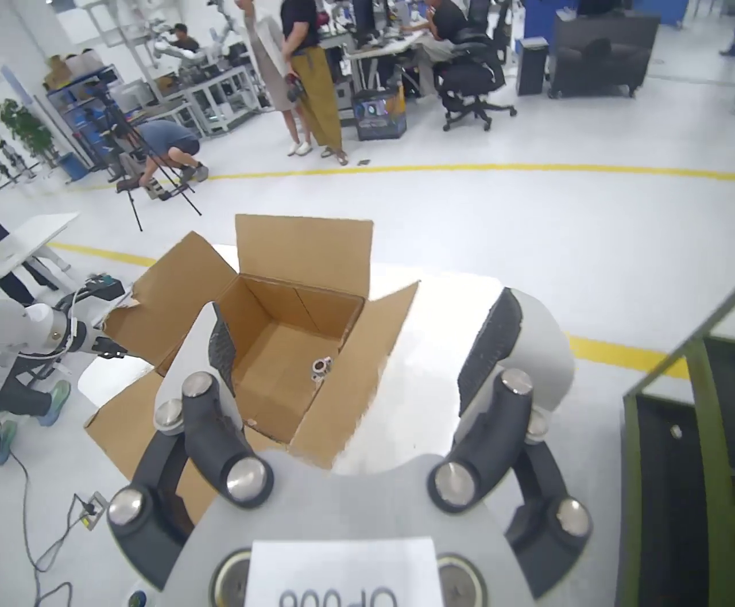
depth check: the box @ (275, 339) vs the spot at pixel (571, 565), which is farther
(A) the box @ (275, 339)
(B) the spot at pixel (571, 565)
(A) the box @ (275, 339)
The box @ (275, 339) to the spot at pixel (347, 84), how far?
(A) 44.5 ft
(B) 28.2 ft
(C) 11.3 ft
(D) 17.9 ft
(C) 11.3 ft
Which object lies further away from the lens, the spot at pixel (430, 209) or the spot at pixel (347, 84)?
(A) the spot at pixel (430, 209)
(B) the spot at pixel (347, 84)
(B) the spot at pixel (347, 84)
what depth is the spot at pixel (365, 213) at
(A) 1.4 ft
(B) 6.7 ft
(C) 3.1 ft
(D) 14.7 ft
(B) 6.7 ft
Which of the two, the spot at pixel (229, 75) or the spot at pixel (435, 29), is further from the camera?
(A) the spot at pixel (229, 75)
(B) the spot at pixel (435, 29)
(A) the spot at pixel (229, 75)
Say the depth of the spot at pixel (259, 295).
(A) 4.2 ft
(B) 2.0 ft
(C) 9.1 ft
(B) 2.0 ft
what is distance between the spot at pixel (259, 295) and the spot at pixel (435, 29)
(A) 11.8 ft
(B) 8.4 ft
(A) 11.8 ft
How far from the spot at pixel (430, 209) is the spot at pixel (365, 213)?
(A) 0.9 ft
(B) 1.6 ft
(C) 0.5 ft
(B) 1.6 ft
